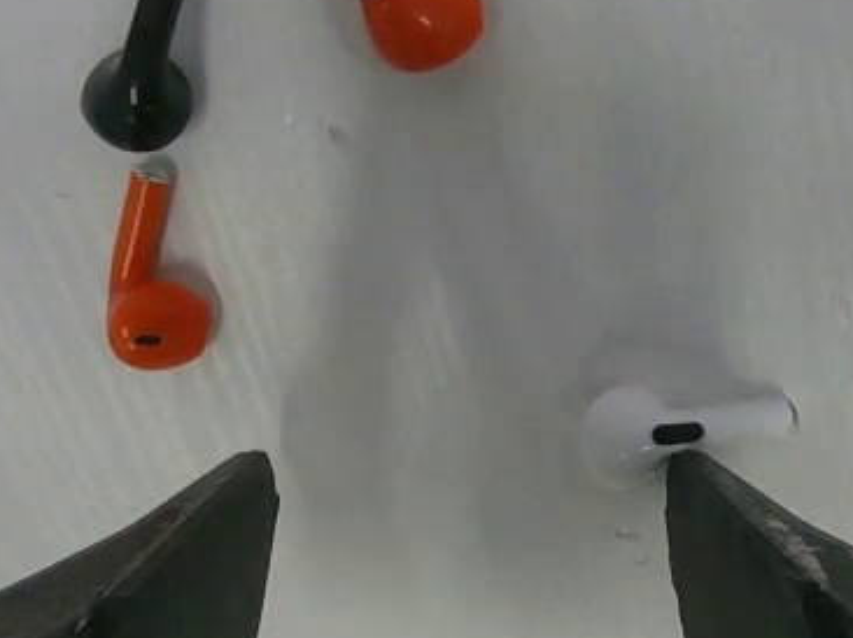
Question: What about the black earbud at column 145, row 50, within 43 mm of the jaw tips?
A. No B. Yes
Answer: A

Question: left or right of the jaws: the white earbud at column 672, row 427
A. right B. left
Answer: A

